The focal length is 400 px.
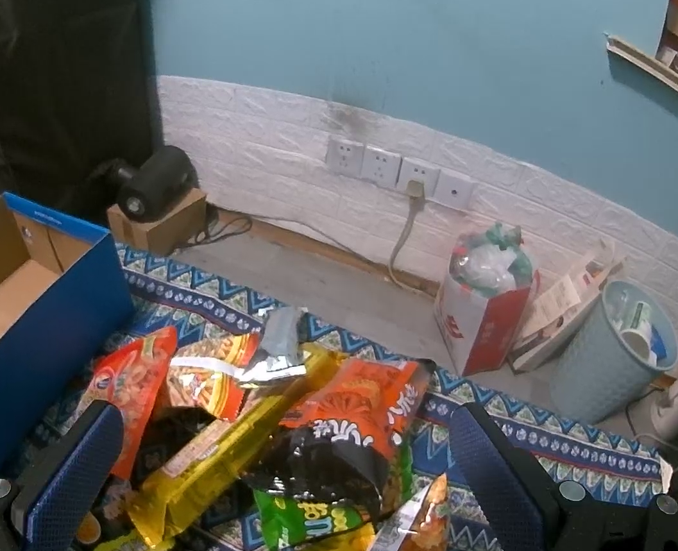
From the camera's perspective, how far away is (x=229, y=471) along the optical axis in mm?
242

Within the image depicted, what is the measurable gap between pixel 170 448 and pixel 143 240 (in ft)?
2.438

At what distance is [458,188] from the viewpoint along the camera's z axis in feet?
2.693

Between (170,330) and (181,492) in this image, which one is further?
(170,330)

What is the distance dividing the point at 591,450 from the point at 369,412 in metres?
0.280

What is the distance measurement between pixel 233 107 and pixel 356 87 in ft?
1.052

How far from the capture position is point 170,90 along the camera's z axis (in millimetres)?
905

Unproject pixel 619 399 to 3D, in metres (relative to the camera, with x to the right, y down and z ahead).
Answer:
(0.626, 0.254, 0.676)

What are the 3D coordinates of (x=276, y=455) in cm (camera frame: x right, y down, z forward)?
(-3.8, 11.6, 23.5)

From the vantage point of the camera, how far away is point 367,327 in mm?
908

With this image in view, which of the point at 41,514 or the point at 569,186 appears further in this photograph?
the point at 569,186

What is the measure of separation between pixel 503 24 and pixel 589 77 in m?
0.187

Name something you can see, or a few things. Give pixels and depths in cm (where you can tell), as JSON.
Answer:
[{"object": "green packet", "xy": [305, 516], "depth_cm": 24.3}, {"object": "light blue bin", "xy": [619, 349], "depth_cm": 61.2}, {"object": "black-and-orange bag", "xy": [350, 433], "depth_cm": 22.8}, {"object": "blue patterned cloth", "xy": [517, 433]}, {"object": "big orange-red packet", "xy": [132, 388], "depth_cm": 25.8}]

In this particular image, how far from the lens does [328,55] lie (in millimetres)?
736

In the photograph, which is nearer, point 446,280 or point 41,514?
point 41,514

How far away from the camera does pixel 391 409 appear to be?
27.4cm

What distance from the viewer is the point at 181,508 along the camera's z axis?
8.26 inches

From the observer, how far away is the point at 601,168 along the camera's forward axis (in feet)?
2.154
